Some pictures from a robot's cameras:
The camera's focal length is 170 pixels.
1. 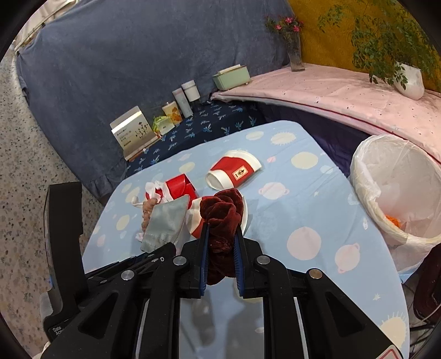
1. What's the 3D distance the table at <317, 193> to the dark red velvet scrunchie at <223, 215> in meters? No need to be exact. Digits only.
0.19
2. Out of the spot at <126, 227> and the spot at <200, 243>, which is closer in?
spot at <200, 243>
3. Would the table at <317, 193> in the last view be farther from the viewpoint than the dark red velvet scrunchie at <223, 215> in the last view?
Yes
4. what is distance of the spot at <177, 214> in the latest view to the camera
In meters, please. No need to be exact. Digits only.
0.21
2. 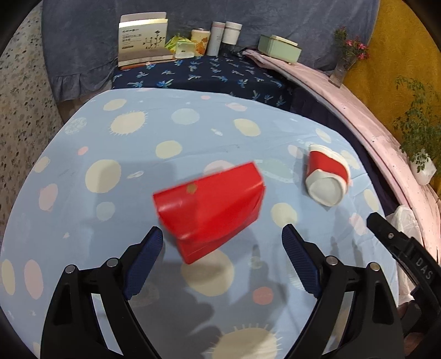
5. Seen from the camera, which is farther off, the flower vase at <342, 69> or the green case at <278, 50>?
flower vase
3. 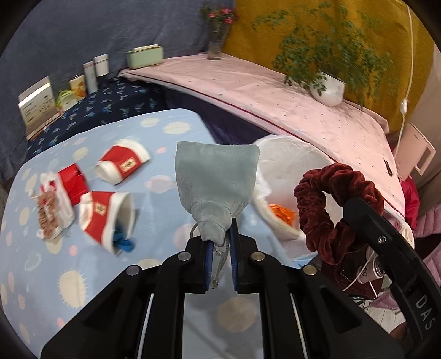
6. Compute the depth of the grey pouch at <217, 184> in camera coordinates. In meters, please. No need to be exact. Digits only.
0.12
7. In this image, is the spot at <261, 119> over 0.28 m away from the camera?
Yes
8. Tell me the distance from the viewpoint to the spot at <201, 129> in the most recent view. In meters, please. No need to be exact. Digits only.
0.40
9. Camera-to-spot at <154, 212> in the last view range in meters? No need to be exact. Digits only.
0.24
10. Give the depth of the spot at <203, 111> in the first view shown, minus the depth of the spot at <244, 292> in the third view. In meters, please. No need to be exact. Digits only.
0.89
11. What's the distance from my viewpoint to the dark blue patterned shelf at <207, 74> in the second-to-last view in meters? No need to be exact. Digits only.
0.48
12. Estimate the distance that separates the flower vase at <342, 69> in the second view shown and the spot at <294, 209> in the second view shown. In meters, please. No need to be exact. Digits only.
1.13
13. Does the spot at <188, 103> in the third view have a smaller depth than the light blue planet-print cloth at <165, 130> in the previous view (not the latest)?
No
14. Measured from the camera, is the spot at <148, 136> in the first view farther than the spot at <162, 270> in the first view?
Yes
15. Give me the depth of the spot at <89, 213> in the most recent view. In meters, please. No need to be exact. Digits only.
0.20
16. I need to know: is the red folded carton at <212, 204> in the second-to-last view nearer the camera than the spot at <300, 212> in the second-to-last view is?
Yes
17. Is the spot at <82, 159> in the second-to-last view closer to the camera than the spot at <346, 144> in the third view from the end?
Yes
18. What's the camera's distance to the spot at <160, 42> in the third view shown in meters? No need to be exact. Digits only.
0.77
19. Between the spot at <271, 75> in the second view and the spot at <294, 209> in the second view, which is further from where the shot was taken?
spot at <271, 75> in the second view
